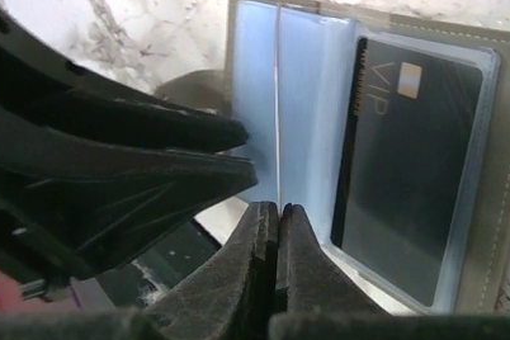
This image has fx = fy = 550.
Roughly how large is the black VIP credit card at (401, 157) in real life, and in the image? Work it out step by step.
Real span ≈ 8.6 cm
Edges: (379, 277), (422, 52)
Span in the image = √((422 − 379)² + (277 − 52)²) = 229 px
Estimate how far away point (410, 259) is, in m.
0.199
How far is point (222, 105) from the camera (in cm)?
27.9
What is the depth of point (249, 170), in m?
0.238
